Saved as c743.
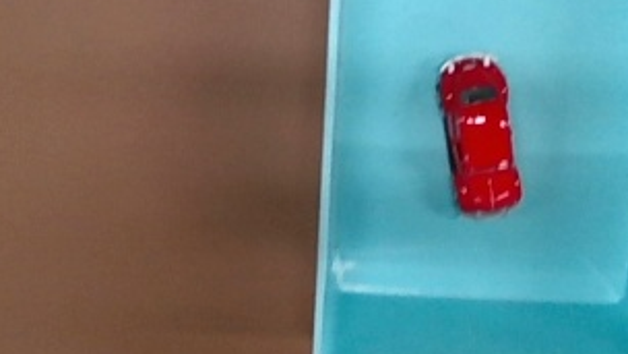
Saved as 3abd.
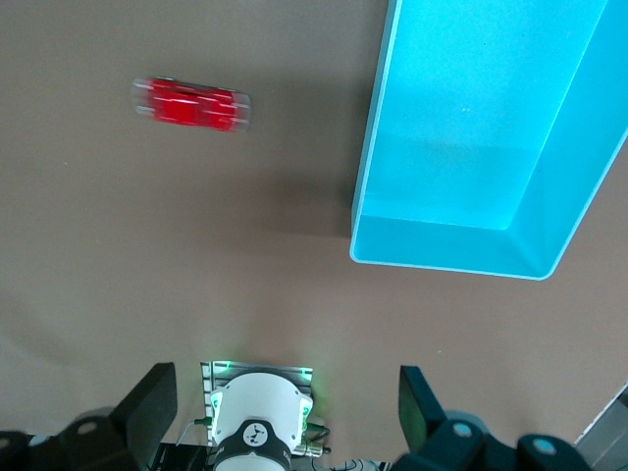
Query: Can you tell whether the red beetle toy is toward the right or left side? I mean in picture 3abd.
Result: Left
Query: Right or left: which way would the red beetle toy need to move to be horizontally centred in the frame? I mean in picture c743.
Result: Left
